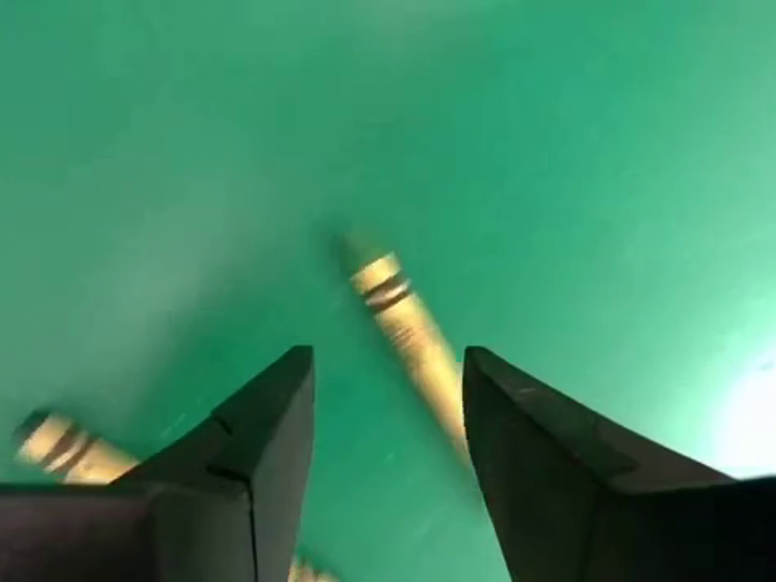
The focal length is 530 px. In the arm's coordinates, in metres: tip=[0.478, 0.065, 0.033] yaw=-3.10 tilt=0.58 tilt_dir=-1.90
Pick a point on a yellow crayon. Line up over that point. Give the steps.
Yellow crayon: pixel (409, 341)
Going straight down, the gripper lands at: (364, 377)
Gap right in the picture: about 0.013 m
Gap up in the picture: about 0.009 m
Picture right, in the arm's axes = (cos(yaw), sin(yaw)) = (cos(-3.10), sin(-3.10)) = (-0.999, -0.042)
Picture up, in the arm's axes = (-sin(yaw), cos(yaw)) = (0.042, -0.999)
Move = gap right * picture right + gap up * picture up = 0.013 * (-0.999, -0.042) + 0.009 * (0.042, -0.999) = (-0.013, -0.010) m
New position = tip + move = (0.478, 0.065) + (-0.013, -0.010) = (0.465, 0.055) m
Length of the move = sqrt((-0.013)^2 + (-0.010)^2) = 0.016 m
Lined up already (within 0.02 m)? 0.016 < 0.02, so yes
